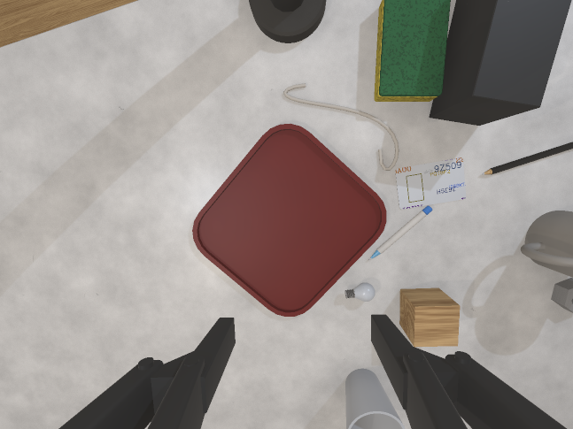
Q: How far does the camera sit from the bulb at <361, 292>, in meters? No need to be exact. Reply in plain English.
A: Roughly 0.35 metres from the viewpoint.
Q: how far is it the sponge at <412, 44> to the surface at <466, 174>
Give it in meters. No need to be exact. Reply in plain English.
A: approx 0.17 metres
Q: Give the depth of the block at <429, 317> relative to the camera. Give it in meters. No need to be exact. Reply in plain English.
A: Approximately 0.32 metres.
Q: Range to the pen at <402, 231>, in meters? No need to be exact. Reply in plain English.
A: It's about 0.35 metres away.
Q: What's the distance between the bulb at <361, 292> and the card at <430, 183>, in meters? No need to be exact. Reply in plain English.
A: Around 0.17 metres, point to point.
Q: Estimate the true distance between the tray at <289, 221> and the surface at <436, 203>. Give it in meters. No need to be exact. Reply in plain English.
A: I'd say 0.20 metres.
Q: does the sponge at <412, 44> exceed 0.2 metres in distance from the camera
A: Yes
